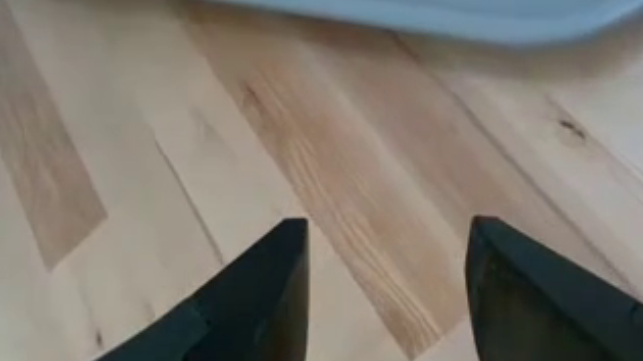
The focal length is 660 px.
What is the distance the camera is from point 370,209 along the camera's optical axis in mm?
275

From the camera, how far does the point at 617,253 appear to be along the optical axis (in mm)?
230

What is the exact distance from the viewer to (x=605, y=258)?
0.231 meters

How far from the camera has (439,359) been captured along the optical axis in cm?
24.9

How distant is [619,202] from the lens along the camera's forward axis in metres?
0.233

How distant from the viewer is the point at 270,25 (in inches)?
12.61

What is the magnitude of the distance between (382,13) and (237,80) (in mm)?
88

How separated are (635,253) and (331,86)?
0.463ft

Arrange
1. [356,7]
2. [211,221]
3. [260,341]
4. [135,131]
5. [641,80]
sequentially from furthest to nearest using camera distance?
[135,131]
[211,221]
[356,7]
[641,80]
[260,341]

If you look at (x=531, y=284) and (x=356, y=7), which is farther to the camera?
(x=356, y=7)

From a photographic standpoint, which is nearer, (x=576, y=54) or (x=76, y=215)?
(x=576, y=54)

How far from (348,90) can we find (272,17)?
61mm

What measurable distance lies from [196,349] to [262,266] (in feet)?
0.070

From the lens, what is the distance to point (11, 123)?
389mm

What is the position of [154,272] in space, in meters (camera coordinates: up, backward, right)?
(-0.043, -0.317, -0.079)

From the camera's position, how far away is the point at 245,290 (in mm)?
80

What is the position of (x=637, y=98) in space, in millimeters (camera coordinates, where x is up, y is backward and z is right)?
(30, -237, 114)

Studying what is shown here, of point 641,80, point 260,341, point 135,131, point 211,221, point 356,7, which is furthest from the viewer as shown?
point 135,131

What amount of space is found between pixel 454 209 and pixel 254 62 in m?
0.124

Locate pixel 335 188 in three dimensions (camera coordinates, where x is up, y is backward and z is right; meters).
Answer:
(-0.003, -0.285, 0.006)

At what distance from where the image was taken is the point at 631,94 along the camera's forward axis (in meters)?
0.238

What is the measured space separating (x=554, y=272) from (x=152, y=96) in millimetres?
291
